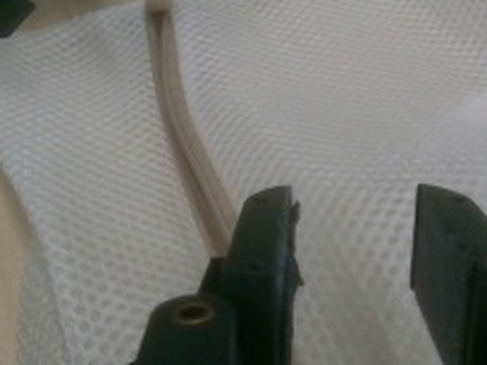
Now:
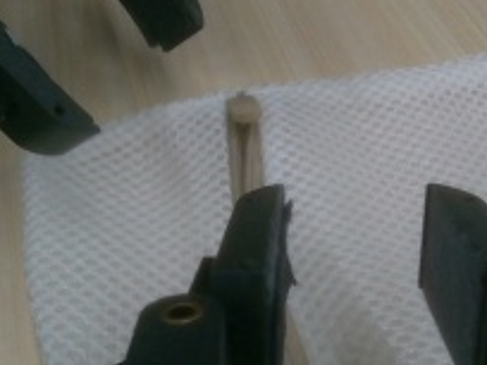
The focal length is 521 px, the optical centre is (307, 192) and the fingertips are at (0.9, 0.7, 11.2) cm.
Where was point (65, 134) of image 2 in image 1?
[6, 11]
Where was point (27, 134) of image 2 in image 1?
out of view
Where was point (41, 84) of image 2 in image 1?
out of view
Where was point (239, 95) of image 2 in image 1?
out of view
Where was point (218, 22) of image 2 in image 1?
out of view
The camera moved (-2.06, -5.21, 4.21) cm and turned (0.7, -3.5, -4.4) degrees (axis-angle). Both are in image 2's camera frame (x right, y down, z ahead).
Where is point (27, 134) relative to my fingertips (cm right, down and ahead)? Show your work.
Match in image 1: out of view, so can't triangulate
Depth ≈ 13.4 cm
Right of the camera = (x - centre x) * depth / focal length = (27 - 307) * 13.4 / 521 = -7.2 cm
Down from the camera = (y - centre y) * depth / focal length = (134 - 192) * 13.4 / 521 = -1.5 cm
Offset = (right, down, depth) - fingertips = (-7.2, -1.5, 13.4) - (0.9, 0.7, 11.2) = (-8.1, -2.2, 2.2) cm
Between the fingers? no
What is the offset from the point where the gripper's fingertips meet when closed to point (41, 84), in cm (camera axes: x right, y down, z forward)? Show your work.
Match in image 1: out of view, so can't triangulate
Depth ≈ 12.9 cm
Right of the camera = (x - centre x) * depth / focal length = (41 - 307) * 12.9 / 521 = -6.6 cm
Down from the camera = (y - centre y) * depth / focal length = (84 - 192) * 12.9 / 521 = -2.7 cm
Offset = (right, down, depth) - fingertips = (-6.6, -2.7, 12.9) - (0.9, 0.7, 11.2) = (-7.5, -3.4, 1.7) cm
Between the fingers? no
